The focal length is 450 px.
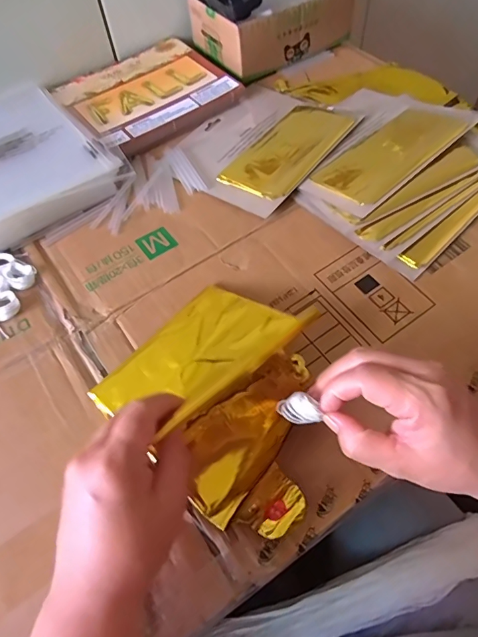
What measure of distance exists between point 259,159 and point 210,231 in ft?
0.355

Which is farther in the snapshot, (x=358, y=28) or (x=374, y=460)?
(x=358, y=28)

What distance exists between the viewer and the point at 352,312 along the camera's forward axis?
399 millimetres

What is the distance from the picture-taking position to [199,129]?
542 millimetres

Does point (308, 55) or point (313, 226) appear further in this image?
point (308, 55)

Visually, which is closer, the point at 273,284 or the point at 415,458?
the point at 415,458

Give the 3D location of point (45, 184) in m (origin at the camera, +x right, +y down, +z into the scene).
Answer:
(-0.202, -0.139, 0.468)

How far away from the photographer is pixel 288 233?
448 mm

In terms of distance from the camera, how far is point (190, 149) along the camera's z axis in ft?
1.706

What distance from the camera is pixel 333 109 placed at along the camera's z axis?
21.29 inches

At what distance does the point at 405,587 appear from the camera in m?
0.434

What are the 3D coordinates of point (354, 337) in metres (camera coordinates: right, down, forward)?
(0.099, 0.016, 0.386)

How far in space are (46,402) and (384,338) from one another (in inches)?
11.27

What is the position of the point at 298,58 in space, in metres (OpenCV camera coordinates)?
(0.080, -0.348, 0.602)

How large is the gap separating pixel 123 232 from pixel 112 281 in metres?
0.063

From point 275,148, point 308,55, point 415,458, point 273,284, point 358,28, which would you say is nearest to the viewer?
point 415,458

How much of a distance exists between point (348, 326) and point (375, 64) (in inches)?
16.65

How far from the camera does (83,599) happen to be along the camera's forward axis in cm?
23.1

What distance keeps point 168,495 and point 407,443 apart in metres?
0.144

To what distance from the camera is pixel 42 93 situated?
1.871ft

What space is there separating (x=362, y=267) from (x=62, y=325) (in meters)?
0.280

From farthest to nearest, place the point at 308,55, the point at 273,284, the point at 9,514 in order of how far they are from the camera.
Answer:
1. the point at 308,55
2. the point at 273,284
3. the point at 9,514

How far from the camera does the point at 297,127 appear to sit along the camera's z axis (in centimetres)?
51.2
